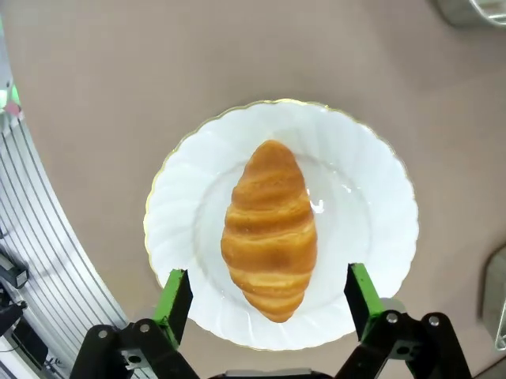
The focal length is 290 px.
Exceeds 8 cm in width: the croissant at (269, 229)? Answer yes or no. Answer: No.
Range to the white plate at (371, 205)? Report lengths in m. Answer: Relative to the camera, the white plate at (371, 205) sits at a depth of 0.209 m.
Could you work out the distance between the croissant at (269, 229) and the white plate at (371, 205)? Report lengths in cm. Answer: The distance from the croissant at (269, 229) to the white plate at (371, 205) is 8.8 cm.
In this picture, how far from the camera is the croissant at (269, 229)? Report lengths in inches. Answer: The croissant at (269, 229) is at a depth of 7.1 in.
